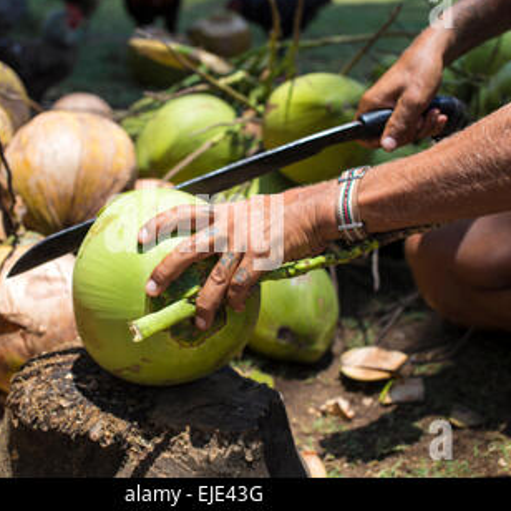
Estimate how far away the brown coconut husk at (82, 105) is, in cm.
351.6
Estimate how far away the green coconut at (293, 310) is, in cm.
231.4
